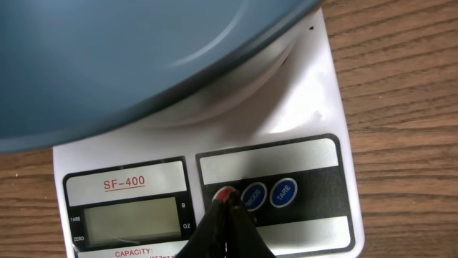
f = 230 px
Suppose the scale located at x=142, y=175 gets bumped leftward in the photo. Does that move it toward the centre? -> no
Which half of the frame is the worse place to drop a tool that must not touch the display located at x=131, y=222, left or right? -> left
